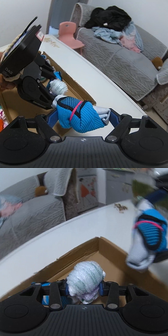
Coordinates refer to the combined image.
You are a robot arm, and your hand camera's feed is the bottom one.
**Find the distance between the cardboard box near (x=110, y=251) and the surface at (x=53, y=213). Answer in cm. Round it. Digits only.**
86

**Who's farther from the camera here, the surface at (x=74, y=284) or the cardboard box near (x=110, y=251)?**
cardboard box near (x=110, y=251)

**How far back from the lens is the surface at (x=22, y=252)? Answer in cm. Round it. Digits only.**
26

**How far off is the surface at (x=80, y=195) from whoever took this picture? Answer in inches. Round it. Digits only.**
45

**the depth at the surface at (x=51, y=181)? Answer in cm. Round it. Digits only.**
78

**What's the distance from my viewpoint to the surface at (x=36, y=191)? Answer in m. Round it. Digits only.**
0.97

